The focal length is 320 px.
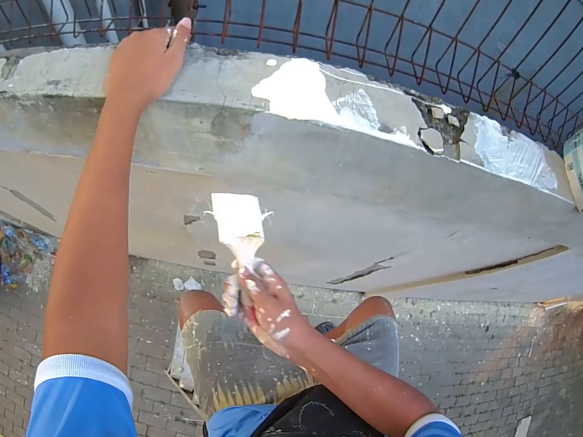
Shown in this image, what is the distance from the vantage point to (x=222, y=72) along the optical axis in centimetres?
35.1

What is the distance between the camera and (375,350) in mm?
615

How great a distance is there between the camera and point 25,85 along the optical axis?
0.956 feet

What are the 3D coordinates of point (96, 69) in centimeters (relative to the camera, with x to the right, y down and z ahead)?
(-24.6, -19.9, 32.1)

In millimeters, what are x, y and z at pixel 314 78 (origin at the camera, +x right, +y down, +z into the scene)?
(35, -173, 367)

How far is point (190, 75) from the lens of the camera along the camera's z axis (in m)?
0.347

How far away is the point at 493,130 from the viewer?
411 millimetres

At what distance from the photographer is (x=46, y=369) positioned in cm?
16.3

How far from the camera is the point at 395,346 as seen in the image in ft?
2.127

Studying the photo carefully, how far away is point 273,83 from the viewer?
36.0 centimetres

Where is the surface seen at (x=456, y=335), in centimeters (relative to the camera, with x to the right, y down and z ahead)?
(136.2, 91.0, 215.4)

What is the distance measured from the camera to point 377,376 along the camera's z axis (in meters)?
0.375
